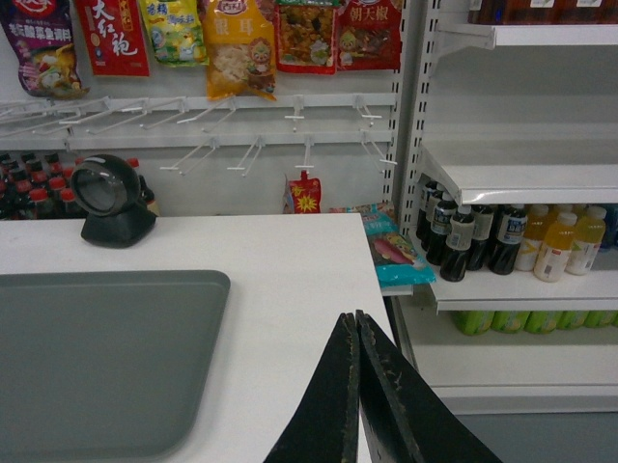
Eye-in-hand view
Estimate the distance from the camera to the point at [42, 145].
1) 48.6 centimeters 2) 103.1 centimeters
2
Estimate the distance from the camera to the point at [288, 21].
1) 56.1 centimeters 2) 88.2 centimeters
2
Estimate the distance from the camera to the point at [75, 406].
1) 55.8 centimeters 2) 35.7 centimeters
2
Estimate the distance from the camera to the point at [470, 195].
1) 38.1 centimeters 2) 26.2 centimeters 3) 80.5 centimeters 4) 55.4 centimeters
3
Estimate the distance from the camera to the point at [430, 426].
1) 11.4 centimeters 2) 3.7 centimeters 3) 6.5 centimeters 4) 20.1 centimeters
3
